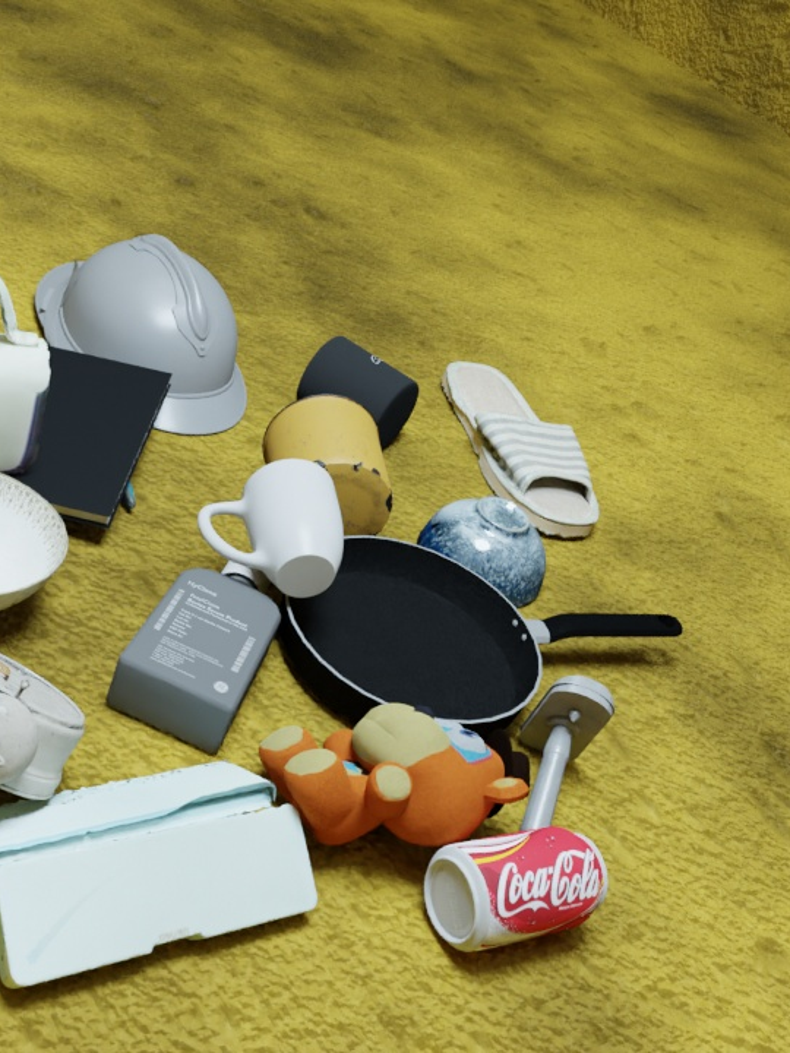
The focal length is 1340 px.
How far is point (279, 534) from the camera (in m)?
0.949
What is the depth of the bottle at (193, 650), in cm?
95.0
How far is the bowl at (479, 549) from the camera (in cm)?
114.8
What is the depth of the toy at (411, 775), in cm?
86.0
